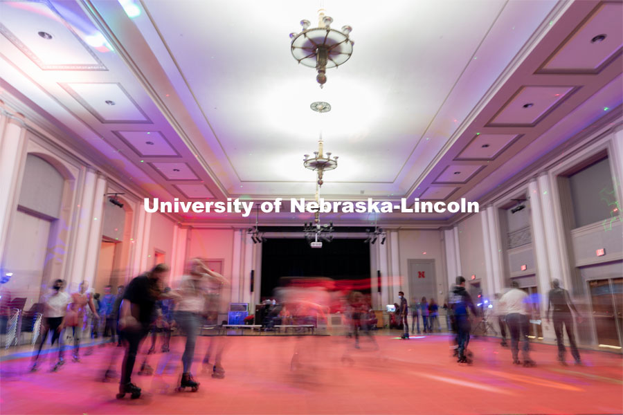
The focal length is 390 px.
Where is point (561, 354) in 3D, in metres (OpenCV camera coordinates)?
(3.65, 2.14, 5.71)

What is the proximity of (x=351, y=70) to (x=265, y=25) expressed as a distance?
170cm

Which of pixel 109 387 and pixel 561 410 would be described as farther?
pixel 109 387

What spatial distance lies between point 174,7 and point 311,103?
311cm

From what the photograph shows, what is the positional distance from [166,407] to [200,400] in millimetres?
298

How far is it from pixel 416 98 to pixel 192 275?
561cm

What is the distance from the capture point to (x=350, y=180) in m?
12.3

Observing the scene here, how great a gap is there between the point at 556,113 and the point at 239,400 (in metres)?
7.47

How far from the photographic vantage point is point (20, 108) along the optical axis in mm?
7133

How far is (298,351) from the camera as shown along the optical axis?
17.7 ft

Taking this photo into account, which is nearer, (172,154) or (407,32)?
(407,32)

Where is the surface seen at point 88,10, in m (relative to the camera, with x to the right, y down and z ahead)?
(-2.87, -2.53, 5.04)

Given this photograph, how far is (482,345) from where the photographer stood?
8906 millimetres

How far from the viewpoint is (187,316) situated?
143 inches

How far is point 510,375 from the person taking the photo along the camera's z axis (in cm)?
461

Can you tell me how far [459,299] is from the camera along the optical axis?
18.9 ft

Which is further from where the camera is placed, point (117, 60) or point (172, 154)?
point (172, 154)

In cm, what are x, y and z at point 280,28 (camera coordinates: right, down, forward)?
(-45, -260, 568)

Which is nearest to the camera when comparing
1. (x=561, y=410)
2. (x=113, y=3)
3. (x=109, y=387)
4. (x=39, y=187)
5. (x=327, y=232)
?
(x=561, y=410)

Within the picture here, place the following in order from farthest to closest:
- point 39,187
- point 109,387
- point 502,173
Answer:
point 502,173 → point 39,187 → point 109,387

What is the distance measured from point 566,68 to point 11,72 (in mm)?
8818

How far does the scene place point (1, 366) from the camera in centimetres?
511

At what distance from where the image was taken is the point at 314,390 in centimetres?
380
